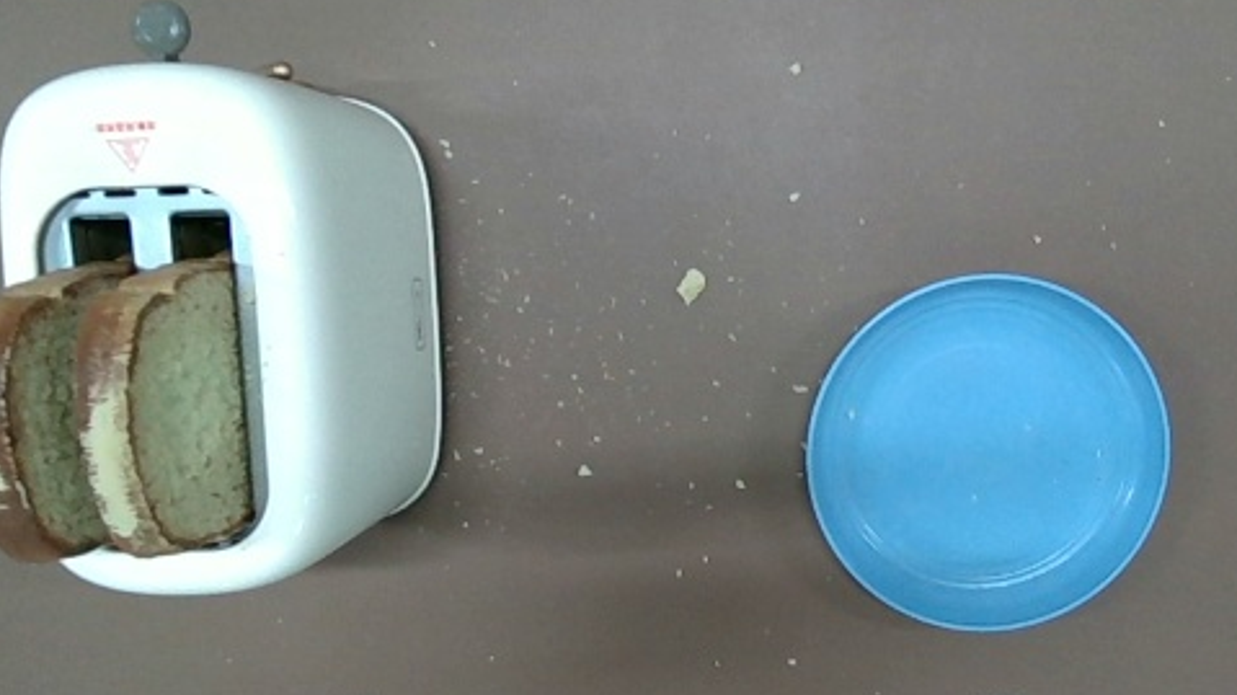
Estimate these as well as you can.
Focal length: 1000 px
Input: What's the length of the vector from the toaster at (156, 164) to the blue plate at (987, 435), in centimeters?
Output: 42.6 centimeters
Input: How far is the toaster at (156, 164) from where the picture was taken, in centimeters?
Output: 39.9 centimeters
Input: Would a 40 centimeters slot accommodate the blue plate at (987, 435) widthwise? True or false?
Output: true
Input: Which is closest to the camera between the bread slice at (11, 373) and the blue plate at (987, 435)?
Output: the bread slice
